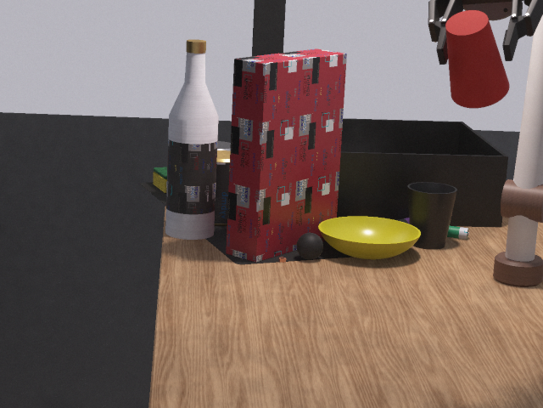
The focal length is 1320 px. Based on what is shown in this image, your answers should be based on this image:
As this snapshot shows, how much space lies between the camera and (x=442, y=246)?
2053 mm

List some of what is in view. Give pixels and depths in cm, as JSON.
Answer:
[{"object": "cup", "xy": [431, 212], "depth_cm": 202.3}, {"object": "ball", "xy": [310, 246], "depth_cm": 193.7}]

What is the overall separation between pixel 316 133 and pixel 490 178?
354mm

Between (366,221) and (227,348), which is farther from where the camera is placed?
(366,221)

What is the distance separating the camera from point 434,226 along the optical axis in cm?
203.2

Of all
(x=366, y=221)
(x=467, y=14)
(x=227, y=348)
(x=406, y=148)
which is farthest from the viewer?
(x=406, y=148)

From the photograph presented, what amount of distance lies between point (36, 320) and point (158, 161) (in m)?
2.13

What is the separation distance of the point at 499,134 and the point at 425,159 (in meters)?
4.71

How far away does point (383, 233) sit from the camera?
2059 millimetres

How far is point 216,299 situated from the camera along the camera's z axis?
1.76 m

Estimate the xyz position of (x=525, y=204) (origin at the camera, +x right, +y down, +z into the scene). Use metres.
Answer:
(0.357, 0.001, 1.854)

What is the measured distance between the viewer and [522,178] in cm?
186.3

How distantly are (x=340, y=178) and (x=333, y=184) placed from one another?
10.0cm

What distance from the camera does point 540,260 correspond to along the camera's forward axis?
1891 mm

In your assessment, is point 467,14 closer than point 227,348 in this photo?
Yes

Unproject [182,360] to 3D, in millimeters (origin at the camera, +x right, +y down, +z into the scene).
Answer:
(-103, 182, 1538)

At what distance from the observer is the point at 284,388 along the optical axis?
1.47 m

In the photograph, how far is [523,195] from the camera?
6.091ft
